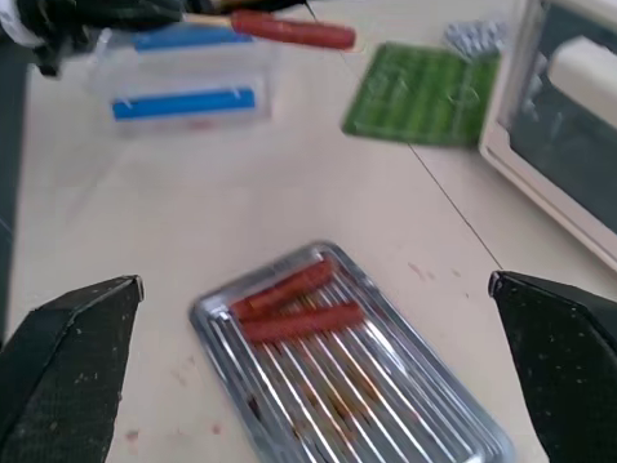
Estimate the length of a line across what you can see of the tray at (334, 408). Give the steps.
Actual size ≈ 13.8 cm
Endpoints: (258, 449), (433, 355)
Size in pixels = √((433 − 258)² + (449 − 355)²) = 199 px
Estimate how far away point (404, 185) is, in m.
0.49
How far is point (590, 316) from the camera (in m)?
0.07
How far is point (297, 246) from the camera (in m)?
0.44
